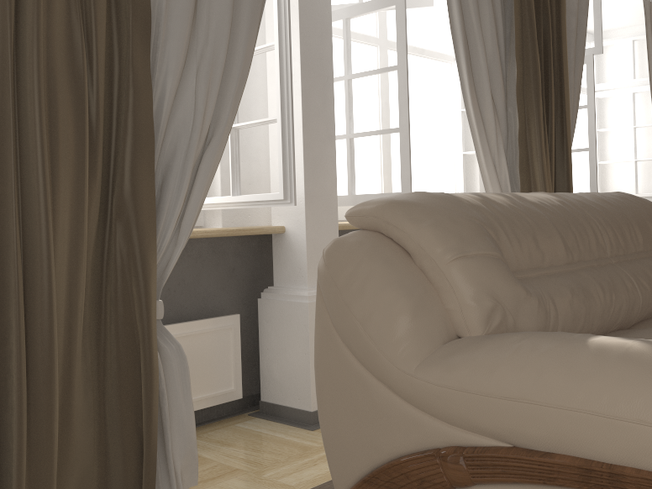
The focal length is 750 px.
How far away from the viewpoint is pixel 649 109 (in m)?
6.00

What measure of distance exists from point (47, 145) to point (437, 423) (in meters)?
1.12

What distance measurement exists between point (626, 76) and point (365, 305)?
5119 millimetres

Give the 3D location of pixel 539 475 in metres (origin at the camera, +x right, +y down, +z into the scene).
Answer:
(0.43, 0.46, 1.51)

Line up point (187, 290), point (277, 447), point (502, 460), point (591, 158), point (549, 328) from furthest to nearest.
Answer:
point (591, 158), point (187, 290), point (277, 447), point (549, 328), point (502, 460)

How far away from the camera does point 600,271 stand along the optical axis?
7.62 ft

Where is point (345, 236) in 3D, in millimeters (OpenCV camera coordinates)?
(53, -22, 1998)

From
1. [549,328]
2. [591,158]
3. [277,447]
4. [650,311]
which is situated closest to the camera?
[549,328]

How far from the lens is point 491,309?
180cm

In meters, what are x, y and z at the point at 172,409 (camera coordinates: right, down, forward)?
(-0.44, 0.47, 2.14)

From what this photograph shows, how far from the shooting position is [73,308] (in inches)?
72.4

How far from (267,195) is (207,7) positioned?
76cm

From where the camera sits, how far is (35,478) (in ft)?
5.68

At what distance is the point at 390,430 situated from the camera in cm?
179

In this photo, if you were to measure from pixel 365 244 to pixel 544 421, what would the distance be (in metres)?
0.65

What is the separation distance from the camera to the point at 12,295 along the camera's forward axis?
170cm

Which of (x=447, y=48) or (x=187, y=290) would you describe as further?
(x=447, y=48)

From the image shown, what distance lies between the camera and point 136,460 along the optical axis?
1.99m

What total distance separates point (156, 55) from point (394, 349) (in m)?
1.07

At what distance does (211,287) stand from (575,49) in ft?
7.80

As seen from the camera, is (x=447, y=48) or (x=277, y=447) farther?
(x=447, y=48)

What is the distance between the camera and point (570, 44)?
4003 millimetres

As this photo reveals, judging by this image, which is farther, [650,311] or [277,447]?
[277,447]
